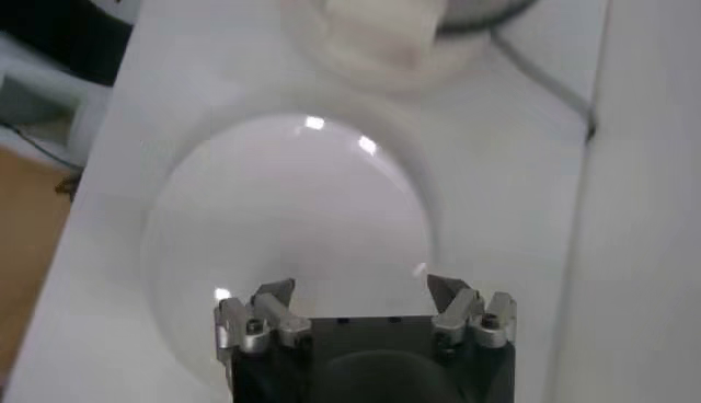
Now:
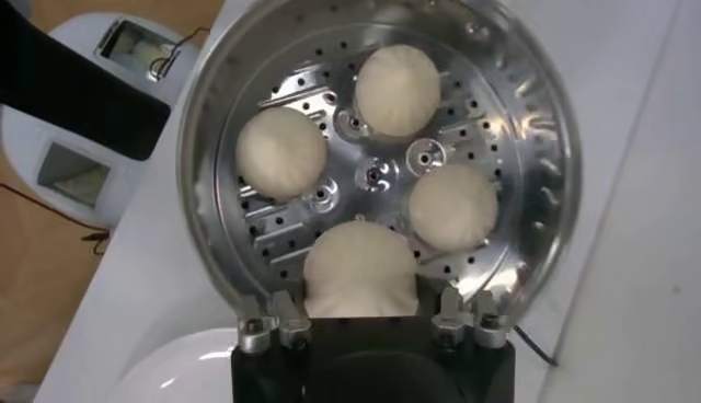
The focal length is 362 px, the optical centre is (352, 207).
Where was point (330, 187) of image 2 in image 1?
out of view
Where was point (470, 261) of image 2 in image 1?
out of view
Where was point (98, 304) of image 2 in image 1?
[120, 124]
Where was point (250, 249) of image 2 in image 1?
out of view
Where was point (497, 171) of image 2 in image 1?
out of view
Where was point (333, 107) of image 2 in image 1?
out of view
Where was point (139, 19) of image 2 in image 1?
out of view
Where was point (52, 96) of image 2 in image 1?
out of view
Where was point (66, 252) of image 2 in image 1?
[34, 217]
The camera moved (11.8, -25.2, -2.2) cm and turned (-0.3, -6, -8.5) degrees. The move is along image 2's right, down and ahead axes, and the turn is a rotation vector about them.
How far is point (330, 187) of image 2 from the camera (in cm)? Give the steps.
Same point in image 1: out of view, so can't triangulate
Estimated depth: about 32.8 cm
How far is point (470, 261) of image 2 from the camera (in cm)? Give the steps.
Same point in image 1: out of view, so can't triangulate
Estimated depth: about 33.8 cm
